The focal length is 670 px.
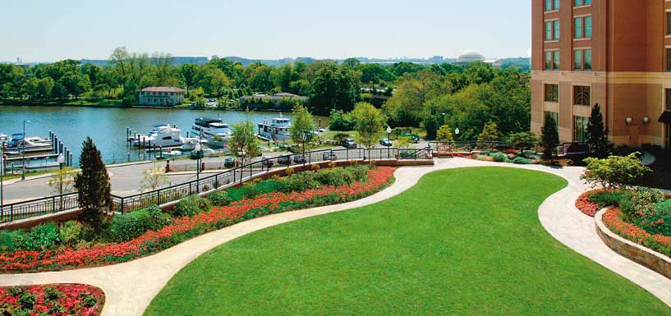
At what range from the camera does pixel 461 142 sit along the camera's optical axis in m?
53.7

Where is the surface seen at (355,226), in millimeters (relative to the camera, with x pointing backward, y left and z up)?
(-27225, -805, -2776)

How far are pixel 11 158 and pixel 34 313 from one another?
58.7 meters

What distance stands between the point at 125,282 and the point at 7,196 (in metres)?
22.8

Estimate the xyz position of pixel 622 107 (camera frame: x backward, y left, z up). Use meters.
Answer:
(-46.92, -20.19, 3.58)

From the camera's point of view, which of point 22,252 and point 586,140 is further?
point 586,140

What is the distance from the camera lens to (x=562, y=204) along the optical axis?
30697 mm

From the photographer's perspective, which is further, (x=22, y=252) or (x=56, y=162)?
(x=56, y=162)

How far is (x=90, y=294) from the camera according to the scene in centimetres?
2026

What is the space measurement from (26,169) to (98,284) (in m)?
46.7

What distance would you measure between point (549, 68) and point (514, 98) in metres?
14.9

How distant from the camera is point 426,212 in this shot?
1147 inches

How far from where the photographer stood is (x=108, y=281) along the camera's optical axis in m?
21.5

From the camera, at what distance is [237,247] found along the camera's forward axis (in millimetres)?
24617

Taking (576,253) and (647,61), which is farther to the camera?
(647,61)

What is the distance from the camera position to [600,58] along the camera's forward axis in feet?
155

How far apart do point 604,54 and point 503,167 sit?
13.8m

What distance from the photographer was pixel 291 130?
47802mm

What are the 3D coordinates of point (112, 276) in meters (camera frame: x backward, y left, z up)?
(-22.01, 7.27, -3.87)

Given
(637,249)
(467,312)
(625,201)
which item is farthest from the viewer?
(625,201)

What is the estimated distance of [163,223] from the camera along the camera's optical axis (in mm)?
27244

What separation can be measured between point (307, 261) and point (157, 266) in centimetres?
515

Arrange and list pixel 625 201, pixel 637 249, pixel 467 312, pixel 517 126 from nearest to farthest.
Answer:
pixel 467 312 → pixel 637 249 → pixel 625 201 → pixel 517 126
